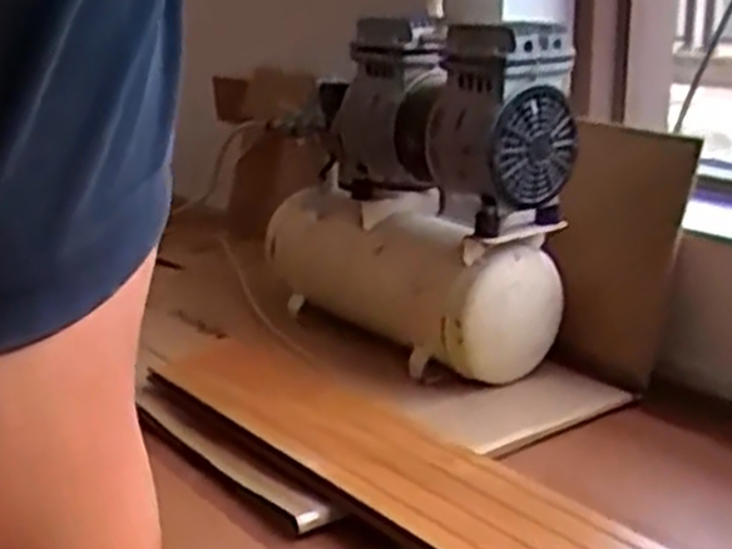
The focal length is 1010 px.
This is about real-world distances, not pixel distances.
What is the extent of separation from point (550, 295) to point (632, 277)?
0.320 ft

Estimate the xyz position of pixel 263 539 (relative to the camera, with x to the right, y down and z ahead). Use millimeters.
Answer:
(-86, 224, 850)

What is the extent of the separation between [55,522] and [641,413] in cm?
91.3

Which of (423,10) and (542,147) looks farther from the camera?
(423,10)

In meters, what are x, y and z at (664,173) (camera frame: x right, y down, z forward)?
(0.329, -0.111, 1.119)

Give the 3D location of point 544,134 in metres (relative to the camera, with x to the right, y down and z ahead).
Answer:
(0.185, -0.145, 1.054)

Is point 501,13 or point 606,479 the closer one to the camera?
point 606,479

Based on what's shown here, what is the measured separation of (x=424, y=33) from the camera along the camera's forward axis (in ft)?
3.738

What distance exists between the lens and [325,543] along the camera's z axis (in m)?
0.838

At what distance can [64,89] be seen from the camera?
9.85 inches

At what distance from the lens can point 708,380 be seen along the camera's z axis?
1.114 meters

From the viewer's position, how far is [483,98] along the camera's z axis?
102.4 centimetres

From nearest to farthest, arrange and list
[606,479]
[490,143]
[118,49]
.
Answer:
1. [118,49]
2. [490,143]
3. [606,479]

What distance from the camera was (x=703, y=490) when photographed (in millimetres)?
1025

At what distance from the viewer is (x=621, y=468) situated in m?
1.108

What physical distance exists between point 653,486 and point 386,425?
0.304 meters

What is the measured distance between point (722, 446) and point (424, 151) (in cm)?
44.0

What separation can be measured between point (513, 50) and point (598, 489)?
488 mm

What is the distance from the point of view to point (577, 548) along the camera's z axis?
2.573 feet

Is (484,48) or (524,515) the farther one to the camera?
(484,48)

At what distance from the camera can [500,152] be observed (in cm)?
103.0

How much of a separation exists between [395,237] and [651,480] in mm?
393

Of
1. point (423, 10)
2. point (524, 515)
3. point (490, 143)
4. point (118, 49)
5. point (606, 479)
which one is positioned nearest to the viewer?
point (118, 49)
